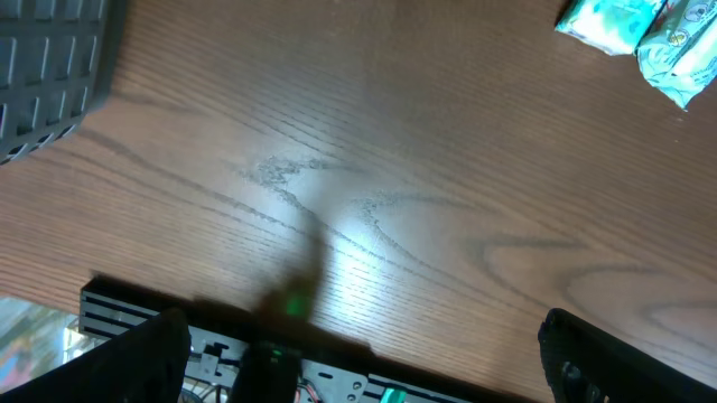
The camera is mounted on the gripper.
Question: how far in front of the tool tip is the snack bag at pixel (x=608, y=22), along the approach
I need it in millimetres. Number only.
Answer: 201

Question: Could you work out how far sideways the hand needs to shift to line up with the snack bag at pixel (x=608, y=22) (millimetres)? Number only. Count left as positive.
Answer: -167

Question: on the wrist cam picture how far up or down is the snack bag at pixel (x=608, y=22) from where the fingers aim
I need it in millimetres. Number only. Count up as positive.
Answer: +74

